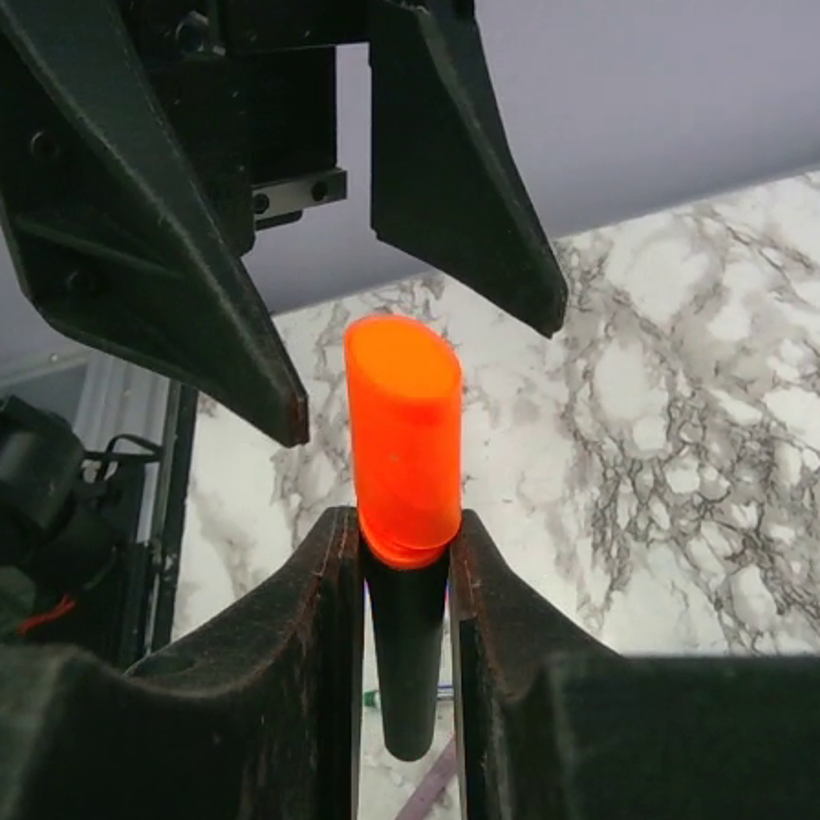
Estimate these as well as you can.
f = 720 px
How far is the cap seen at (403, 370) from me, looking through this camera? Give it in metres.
The cap seen at (403, 370) sits about 0.104m away.
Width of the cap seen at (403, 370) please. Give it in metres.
Close to 0.017m.
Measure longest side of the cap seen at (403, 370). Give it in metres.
About 0.042m.
